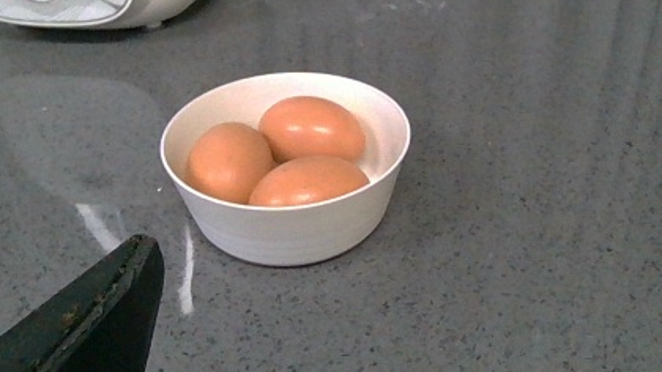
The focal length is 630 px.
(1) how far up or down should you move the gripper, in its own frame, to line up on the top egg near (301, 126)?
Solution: 3.7 in down
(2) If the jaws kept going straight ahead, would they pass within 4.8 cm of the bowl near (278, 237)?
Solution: no
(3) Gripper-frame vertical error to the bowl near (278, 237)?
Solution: 4.2 in down
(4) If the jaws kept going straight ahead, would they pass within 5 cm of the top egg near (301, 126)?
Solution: no
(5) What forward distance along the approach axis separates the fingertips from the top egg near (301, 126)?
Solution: 7.6 in
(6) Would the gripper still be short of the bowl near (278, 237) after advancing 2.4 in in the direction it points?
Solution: yes
